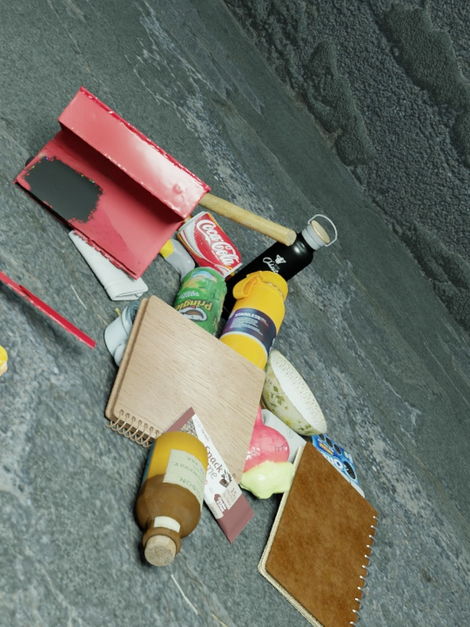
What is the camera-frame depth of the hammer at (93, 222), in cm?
119.4
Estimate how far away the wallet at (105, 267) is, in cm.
109.1
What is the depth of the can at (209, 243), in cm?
127.3
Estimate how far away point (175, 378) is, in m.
0.958
